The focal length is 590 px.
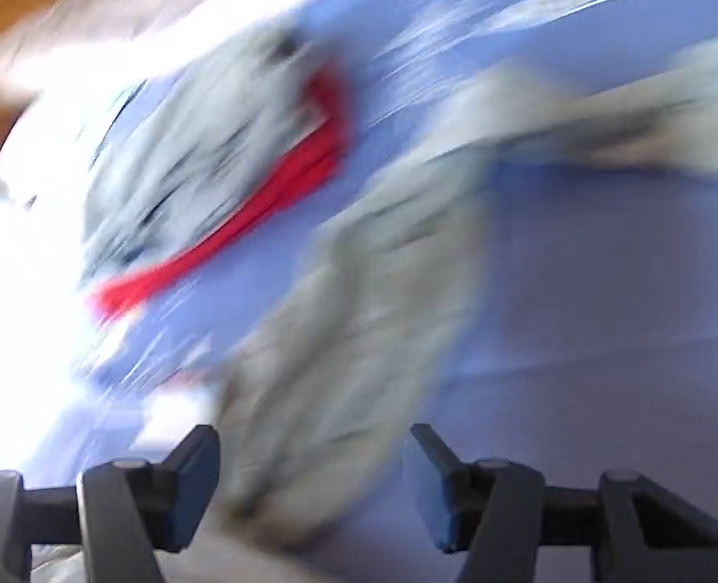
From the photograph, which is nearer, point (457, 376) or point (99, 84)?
point (457, 376)

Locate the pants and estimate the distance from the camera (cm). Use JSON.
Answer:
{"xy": [362, 360], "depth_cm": 31.1}

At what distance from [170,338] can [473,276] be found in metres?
0.252

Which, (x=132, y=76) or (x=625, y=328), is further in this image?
(x=132, y=76)

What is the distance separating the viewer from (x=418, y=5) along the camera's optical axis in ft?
1.842

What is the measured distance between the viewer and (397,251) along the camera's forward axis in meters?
0.324

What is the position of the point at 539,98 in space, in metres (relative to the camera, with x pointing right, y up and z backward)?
(0.107, 0.113, -0.326)

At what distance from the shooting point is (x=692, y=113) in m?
0.293

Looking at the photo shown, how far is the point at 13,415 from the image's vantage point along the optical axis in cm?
53.7

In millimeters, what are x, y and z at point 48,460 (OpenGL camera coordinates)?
(-266, -146, -450)

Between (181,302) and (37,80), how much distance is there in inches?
37.25

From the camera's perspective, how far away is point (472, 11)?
498mm

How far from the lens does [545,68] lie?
0.395 metres

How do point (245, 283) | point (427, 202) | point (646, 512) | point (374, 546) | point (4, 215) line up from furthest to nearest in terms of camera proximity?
point (4, 215) > point (245, 283) > point (427, 202) > point (374, 546) > point (646, 512)

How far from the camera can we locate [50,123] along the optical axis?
93.0 centimetres

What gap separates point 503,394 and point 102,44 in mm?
1039

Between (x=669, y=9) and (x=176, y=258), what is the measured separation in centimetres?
44.1

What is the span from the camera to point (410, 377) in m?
0.298
